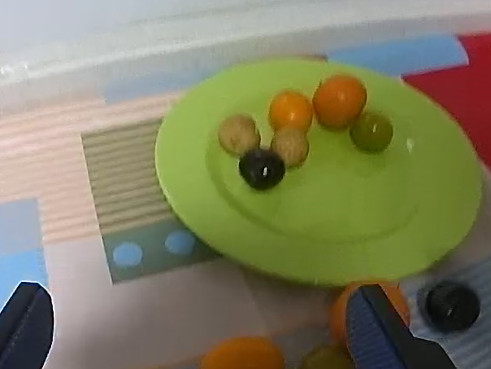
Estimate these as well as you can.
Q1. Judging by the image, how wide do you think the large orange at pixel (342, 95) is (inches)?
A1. 1.6 inches

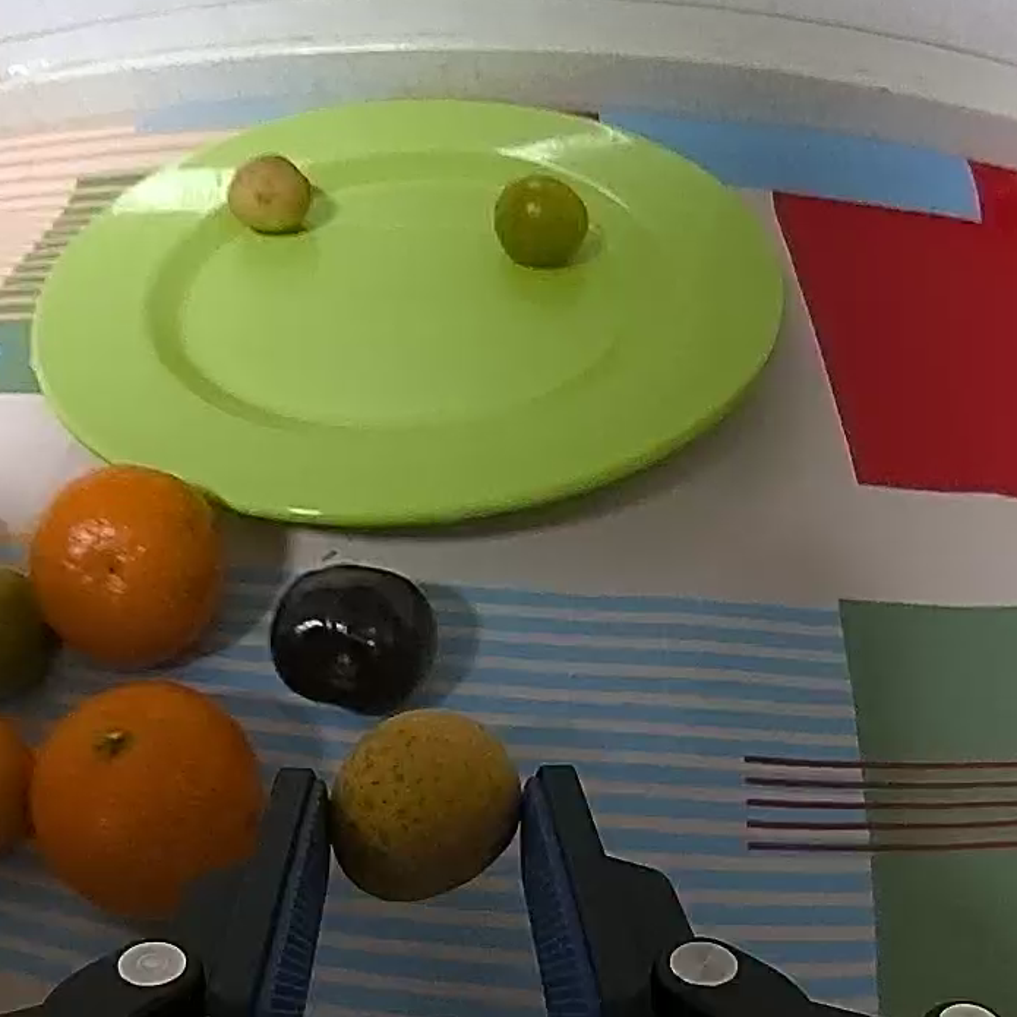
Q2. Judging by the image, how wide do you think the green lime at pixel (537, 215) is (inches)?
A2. 1.1 inches

